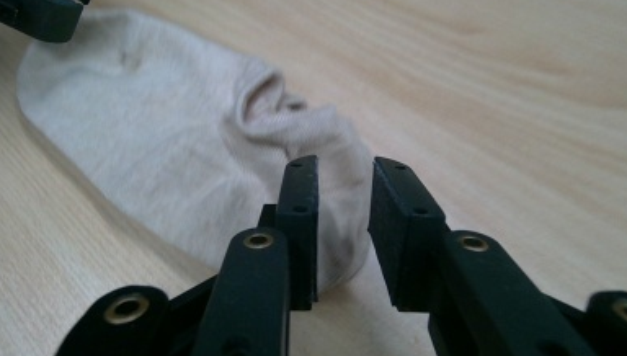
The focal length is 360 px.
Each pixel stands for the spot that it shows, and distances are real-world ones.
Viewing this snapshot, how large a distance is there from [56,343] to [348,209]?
10.5 centimetres

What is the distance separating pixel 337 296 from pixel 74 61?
6.66 inches

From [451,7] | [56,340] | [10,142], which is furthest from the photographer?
[451,7]

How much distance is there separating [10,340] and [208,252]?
0.070 metres

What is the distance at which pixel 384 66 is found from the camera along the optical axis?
188 mm

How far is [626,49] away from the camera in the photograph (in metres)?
0.198

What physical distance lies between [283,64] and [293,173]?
4.53 inches

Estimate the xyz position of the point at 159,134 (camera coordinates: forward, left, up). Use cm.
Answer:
(14.9, 6.5, 1.8)

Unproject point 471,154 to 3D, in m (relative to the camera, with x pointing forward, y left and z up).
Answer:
(0.157, -0.070, 0.011)

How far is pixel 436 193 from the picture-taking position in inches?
5.76

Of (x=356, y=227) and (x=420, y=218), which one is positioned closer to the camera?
(x=420, y=218)

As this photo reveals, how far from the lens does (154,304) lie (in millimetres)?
59

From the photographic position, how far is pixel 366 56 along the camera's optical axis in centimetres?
19.3

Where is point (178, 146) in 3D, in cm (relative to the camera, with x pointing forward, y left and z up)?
(13.7, 5.2, 1.2)

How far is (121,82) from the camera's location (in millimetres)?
170

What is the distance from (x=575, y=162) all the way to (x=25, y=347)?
0.222 metres

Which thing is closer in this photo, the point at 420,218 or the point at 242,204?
the point at 420,218

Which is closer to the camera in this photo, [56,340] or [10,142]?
[56,340]

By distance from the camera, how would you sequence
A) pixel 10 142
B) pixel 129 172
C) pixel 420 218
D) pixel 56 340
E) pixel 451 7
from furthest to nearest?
pixel 451 7
pixel 10 142
pixel 129 172
pixel 56 340
pixel 420 218

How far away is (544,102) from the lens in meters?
0.175

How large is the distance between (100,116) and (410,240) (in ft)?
0.493

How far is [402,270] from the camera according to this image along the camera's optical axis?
7.4 cm

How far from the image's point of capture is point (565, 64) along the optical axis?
19.1 cm
